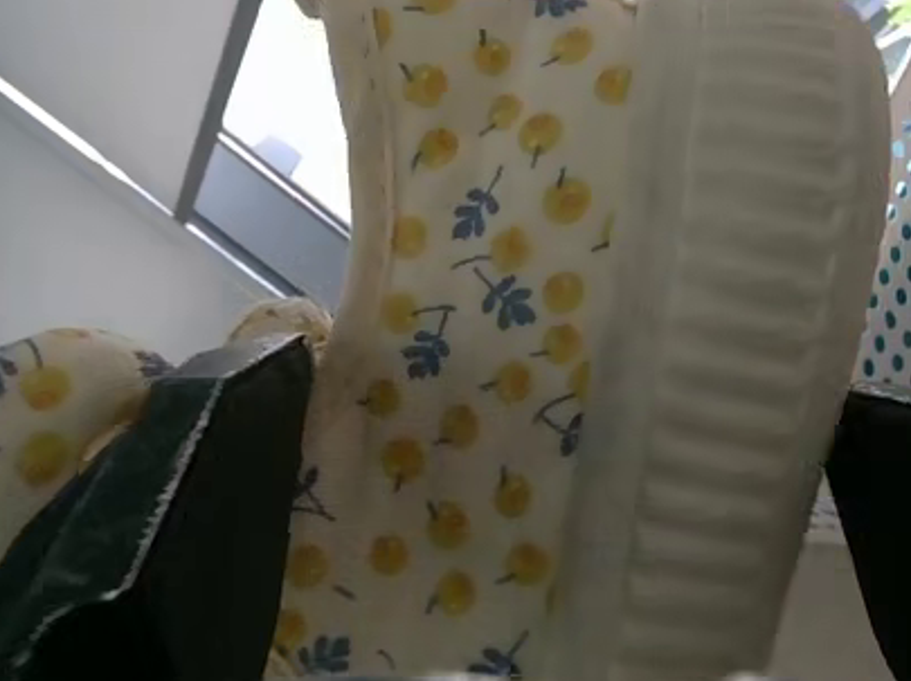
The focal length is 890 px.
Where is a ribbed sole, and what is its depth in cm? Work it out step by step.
Location: (752, 219)
Edge pixels: (607, 351), (846, 386)
Apparent size = sqrt((846 - 607)^2 + (386 - 351)^2) = 242 px
Real size ≈ 2.4 cm
Distance from the camera = focal length * real size / apparent size = 890 * 2.4 / 242 = 8.8 cm
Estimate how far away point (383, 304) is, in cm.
11.3
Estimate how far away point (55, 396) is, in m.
0.10
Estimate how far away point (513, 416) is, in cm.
10.5
